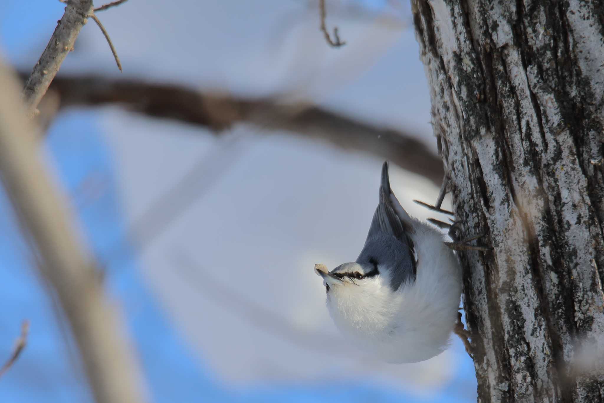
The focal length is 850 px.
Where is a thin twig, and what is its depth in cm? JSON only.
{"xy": [107, 38], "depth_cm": 41.3}
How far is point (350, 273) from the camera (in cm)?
51.9
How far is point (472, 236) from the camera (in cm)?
45.9
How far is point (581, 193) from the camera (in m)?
0.394
